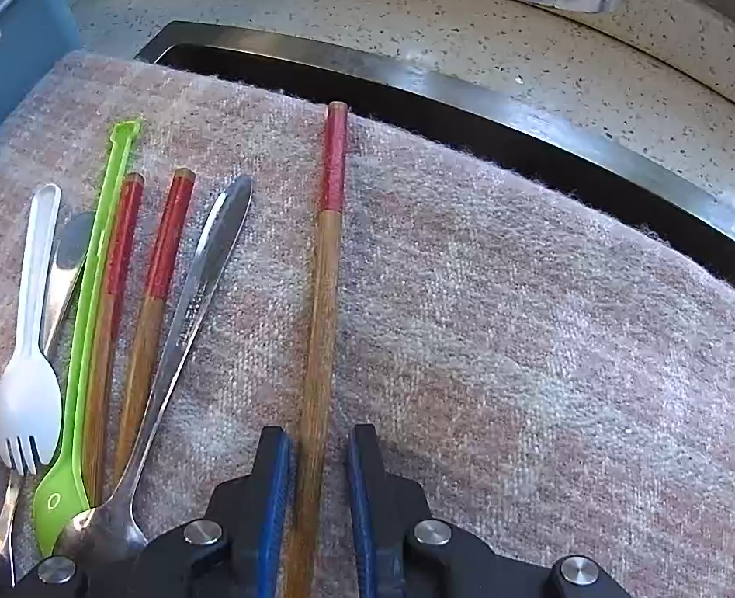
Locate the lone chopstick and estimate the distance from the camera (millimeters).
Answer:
(314, 398), 124 millimeters

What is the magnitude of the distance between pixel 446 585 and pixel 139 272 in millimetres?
130

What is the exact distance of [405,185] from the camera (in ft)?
0.494

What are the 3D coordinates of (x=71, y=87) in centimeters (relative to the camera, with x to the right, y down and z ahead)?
(-13.9, -10.4, 18.2)

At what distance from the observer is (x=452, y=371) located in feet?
0.418

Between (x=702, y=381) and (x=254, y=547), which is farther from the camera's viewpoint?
(x=702, y=381)

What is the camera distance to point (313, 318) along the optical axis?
0.438 ft

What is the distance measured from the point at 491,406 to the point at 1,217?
0.654 feet

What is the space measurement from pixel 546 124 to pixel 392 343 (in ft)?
0.453

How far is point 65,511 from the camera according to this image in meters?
0.107

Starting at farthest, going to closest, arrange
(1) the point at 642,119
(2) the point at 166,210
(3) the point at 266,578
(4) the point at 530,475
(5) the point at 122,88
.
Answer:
(1) the point at 642,119 → (5) the point at 122,88 → (2) the point at 166,210 → (4) the point at 530,475 → (3) the point at 266,578

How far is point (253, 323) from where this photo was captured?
5.36 inches

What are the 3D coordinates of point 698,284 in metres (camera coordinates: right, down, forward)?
(0.111, -0.006, 0.133)

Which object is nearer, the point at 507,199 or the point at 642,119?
the point at 507,199

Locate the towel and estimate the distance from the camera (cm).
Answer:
(508, 321), 13.3 cm

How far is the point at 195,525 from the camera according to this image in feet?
0.245

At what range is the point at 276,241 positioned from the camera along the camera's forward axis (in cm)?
14.7

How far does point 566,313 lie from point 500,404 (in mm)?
35

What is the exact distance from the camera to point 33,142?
170 millimetres
